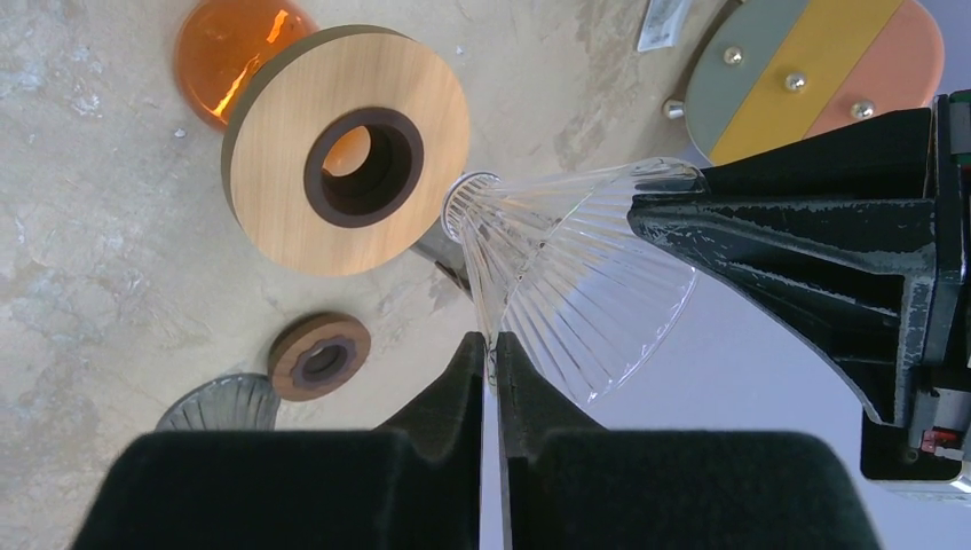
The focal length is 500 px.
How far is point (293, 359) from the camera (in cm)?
44.2
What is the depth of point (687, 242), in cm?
16.4
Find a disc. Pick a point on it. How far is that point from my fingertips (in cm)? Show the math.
Where the fingertips would meet: pixel (489, 334), depth ≈ 15.0 cm
Disc: pixel (355, 79), depth ≈ 20.0 cm
Ahead = object depth − fingertip depth = 20.0 − 15.0 = 5.0 cm
Right of the fingertips ≈ -5.4 cm
Down from the fingertips ≈ -9.7 cm
Total distance = √(ahead² + right² + down²) = √(5.0² + (-5.4)² + (-9.7)²) = 12.2 cm
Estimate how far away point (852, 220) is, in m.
0.128
